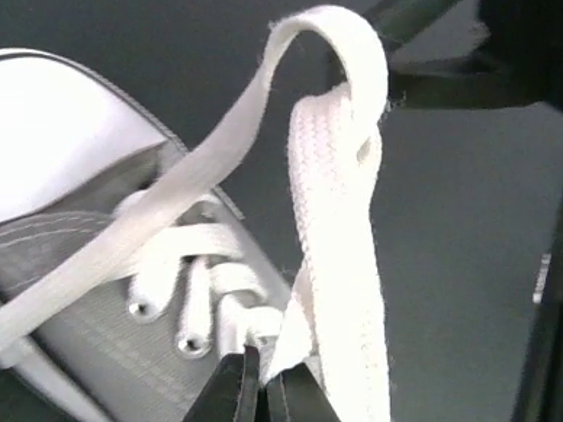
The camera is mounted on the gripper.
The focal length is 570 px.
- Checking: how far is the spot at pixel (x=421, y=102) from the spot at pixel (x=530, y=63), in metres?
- Approx. 0.04 m.
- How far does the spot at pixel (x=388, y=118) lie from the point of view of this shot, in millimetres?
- Approx. 326 mm.
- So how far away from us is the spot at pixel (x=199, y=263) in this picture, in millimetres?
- Approx. 154 mm.
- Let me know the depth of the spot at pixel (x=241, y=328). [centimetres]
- Approx. 15 cm.
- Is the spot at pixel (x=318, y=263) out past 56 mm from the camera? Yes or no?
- Yes.
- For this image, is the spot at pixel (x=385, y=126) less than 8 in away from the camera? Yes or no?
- No.
